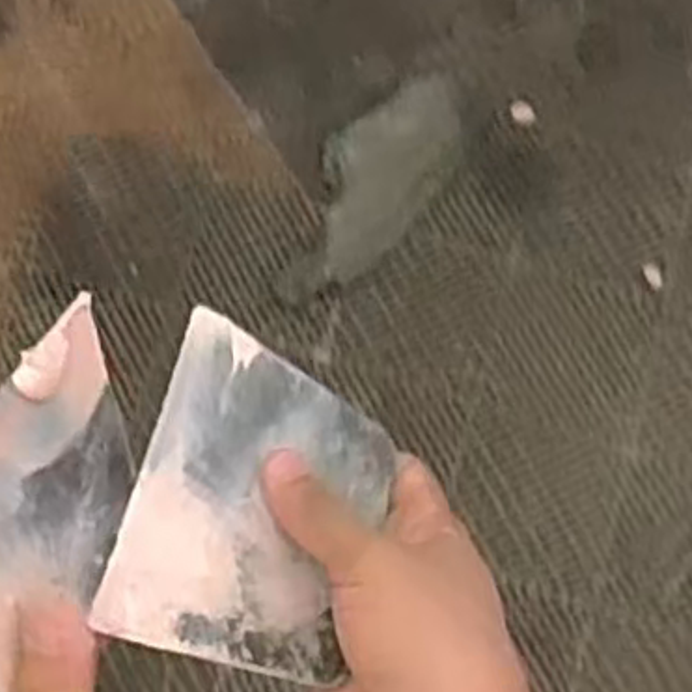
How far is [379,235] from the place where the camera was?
5.184 feet

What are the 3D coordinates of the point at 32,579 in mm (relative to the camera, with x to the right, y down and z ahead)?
(-99, 74, 372)

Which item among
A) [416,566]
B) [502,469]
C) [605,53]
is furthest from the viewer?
[605,53]

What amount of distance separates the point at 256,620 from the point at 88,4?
1.409 m

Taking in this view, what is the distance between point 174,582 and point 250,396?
0.089m

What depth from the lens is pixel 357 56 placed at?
169.2 centimetres

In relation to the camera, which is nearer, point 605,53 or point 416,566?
point 416,566

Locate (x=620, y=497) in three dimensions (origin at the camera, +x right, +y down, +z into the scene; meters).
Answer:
(0.340, 0.191, 1.560)

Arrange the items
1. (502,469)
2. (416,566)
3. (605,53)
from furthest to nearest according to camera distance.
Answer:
(605,53) → (502,469) → (416,566)

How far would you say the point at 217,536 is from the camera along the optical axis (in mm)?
443

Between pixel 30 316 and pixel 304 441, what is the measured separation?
1.120m

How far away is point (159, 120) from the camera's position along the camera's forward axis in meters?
1.642

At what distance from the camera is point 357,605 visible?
411 millimetres

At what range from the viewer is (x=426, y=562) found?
0.424m

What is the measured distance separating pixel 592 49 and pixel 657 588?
73.5 centimetres

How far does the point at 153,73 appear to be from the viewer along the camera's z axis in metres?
1.662

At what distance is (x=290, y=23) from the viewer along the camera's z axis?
170.5 cm

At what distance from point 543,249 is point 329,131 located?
32.7cm

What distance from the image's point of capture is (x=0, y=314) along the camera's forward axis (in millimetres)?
1536

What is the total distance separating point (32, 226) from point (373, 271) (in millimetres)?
453

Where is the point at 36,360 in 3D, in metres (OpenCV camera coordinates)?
(-0.099, 0.005, 0.378)

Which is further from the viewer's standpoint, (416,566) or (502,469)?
(502,469)
